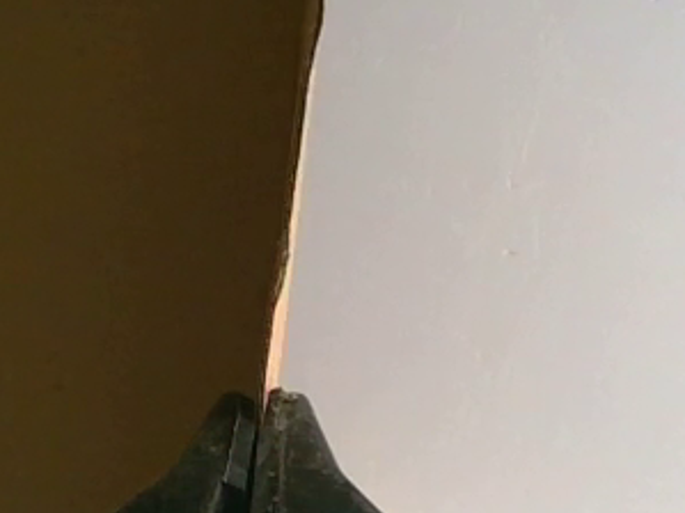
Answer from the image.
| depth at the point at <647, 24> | 56 cm |
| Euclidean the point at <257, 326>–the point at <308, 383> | 42 cm |
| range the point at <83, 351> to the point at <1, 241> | 3 cm |
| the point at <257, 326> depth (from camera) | 18 cm |
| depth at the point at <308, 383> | 60 cm |
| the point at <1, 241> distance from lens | 19 cm |
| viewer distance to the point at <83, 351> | 19 cm |
